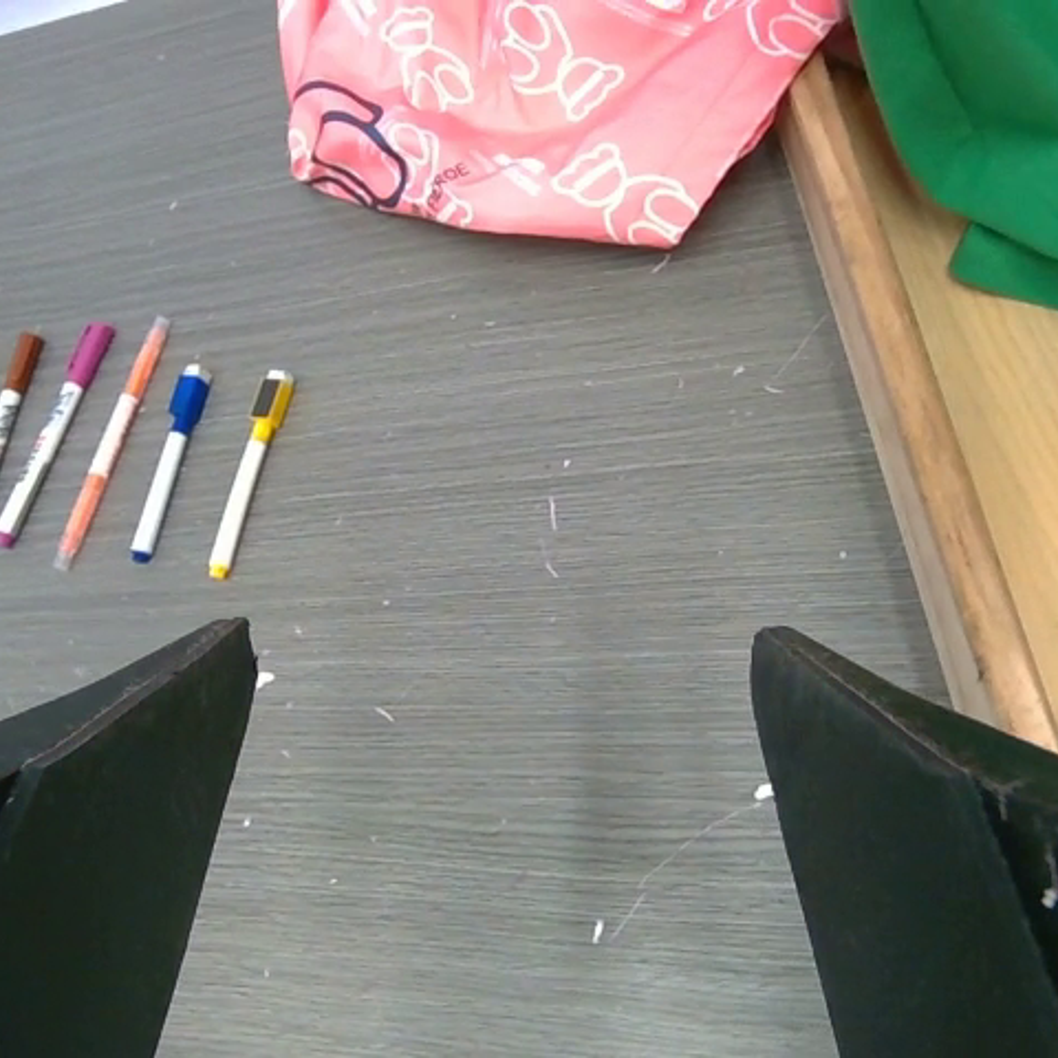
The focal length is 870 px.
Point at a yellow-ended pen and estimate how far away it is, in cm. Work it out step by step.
Position in the image: (274, 395)
Endpoints: (210, 574), (283, 371)
Span in pixels = √((283 - 210)² + (574 - 371)²) = 216 px
True span ≈ 11.1 cm
Depth = focal length · true span / span in pixels = 870 · 11.1 / 216 = 44.7 cm
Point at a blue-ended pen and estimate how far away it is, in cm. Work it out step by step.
Position in the image: (192, 391)
Endpoints: (135, 560), (200, 366)
Span in pixels = √((200 - 135)² + (560 - 366)²) = 205 px
True span ≈ 10.9 cm
Depth = focal length · true span / span in pixels = 870 · 10.9 / 205 = 46.3 cm
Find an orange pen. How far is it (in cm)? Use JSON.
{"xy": [148, 358], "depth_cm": 48.7}
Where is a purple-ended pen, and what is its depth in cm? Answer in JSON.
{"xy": [98, 336], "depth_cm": 50.1}
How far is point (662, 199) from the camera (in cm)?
38.2
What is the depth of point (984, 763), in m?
0.09
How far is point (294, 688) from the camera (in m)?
0.39
